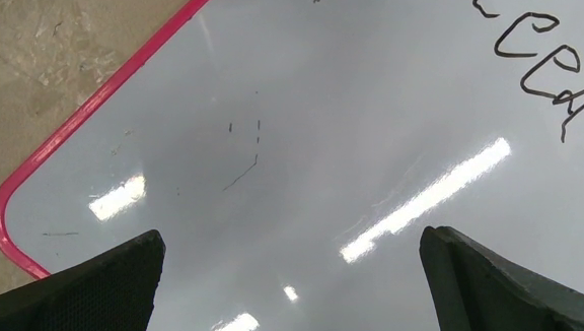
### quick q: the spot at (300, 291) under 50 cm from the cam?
yes

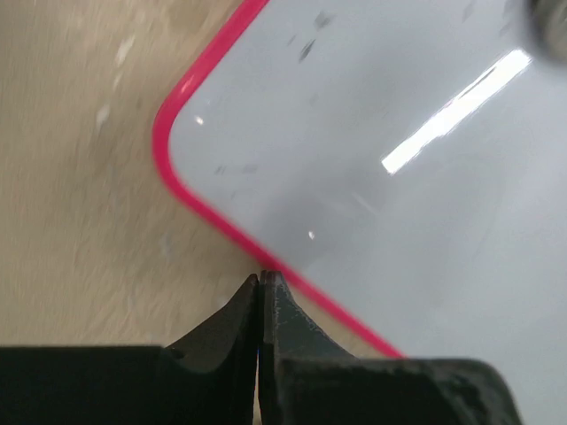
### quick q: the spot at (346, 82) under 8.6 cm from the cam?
no

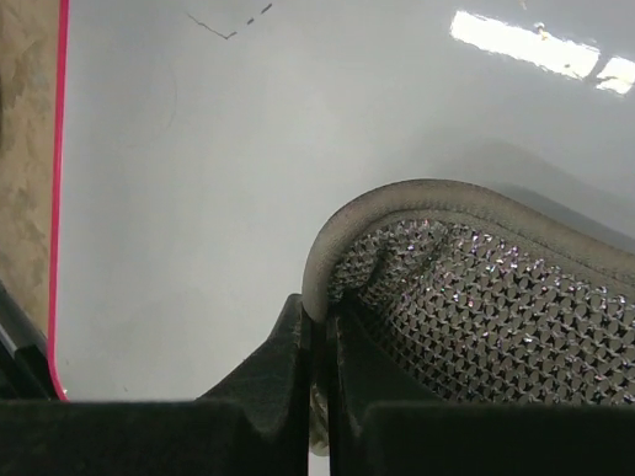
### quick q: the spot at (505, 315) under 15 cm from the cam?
yes

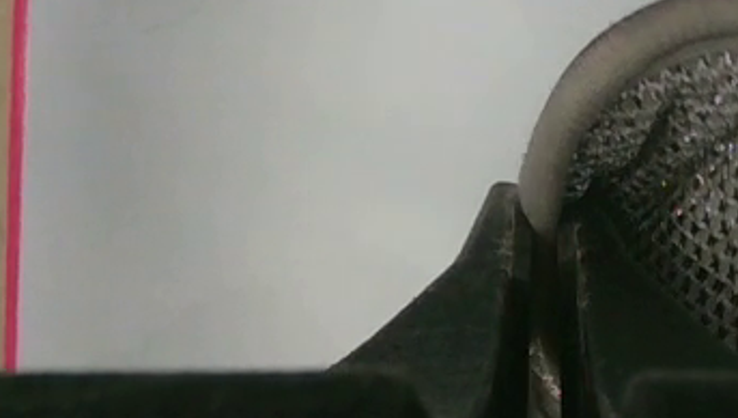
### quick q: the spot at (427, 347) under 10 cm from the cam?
yes

